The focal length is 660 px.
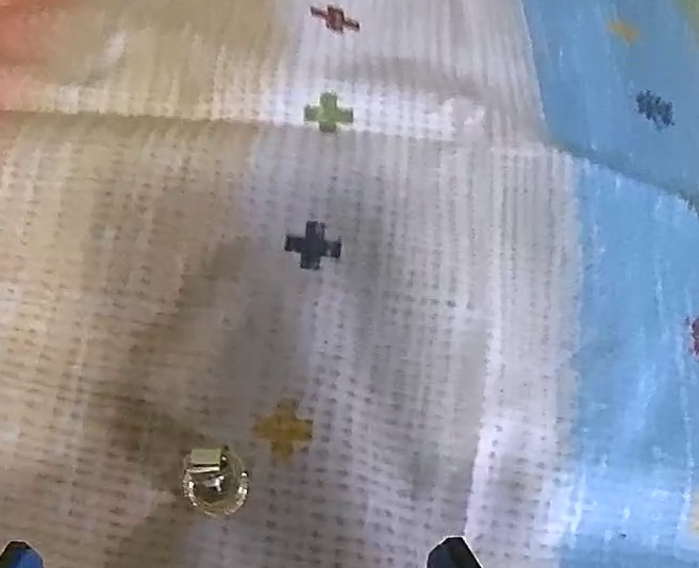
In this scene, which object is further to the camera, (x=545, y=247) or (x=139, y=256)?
(x=545, y=247)

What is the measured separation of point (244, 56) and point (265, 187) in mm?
63

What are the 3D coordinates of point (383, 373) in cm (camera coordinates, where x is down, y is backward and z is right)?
(2.4, -17.8, 0.9)

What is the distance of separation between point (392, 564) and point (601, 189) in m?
0.148

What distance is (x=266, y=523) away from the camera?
0.503 ft

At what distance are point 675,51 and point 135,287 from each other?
28.6cm

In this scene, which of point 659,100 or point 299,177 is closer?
point 299,177

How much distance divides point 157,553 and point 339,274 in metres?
0.093

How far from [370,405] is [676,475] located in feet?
0.330

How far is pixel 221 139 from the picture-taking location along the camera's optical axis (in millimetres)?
209

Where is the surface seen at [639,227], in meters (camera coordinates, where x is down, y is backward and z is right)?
(-0.023, -0.220, 0.105)

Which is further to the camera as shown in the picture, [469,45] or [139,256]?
[469,45]

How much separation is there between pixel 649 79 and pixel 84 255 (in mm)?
253

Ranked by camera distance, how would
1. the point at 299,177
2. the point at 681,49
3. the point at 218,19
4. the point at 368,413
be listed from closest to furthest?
the point at 368,413 < the point at 299,177 < the point at 218,19 < the point at 681,49

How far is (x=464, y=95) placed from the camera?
0.781ft

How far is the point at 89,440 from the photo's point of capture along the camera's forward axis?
15.7cm

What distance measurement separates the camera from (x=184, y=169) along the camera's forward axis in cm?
20.2

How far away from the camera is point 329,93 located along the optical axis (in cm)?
22.6

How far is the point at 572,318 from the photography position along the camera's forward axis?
196 millimetres

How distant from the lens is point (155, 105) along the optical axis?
21.5 centimetres

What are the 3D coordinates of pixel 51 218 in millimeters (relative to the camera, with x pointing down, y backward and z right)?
(-23, -188, -91)

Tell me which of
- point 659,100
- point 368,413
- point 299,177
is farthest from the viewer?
point 659,100

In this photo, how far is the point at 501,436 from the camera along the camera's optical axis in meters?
0.175
